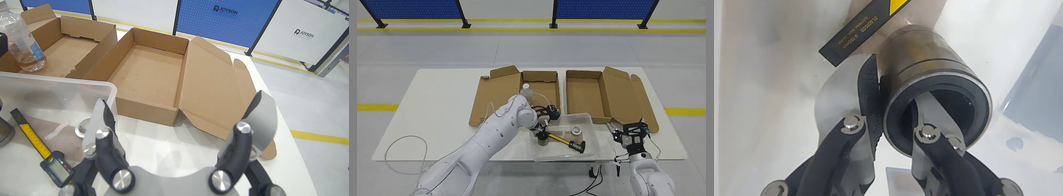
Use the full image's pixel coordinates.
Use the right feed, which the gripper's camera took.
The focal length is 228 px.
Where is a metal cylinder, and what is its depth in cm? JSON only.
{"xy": [933, 69], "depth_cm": 10.8}
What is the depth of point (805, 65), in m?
0.157
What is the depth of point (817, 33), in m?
0.149
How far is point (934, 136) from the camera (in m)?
0.091
